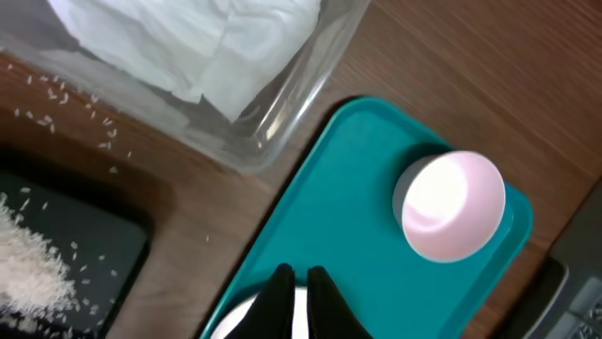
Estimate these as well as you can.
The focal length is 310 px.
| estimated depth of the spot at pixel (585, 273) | 37 cm. |
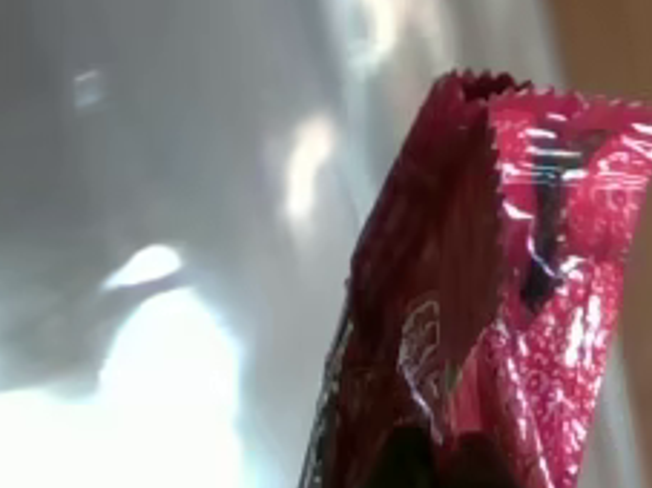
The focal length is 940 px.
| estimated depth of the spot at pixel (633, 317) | 39 cm. |
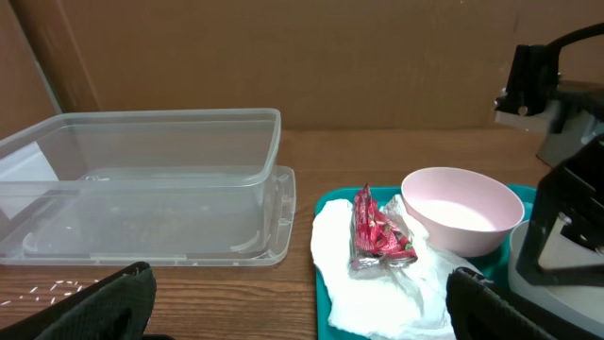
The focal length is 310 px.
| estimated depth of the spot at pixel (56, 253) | 33 cm. |
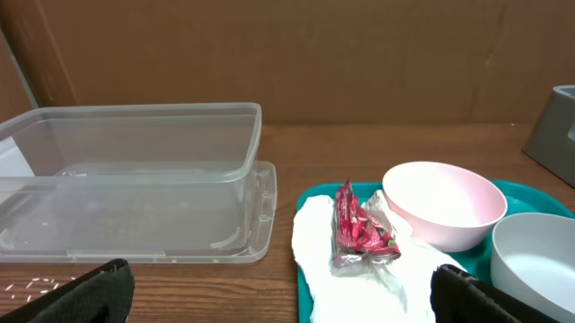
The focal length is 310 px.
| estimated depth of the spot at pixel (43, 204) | 29 cm. |
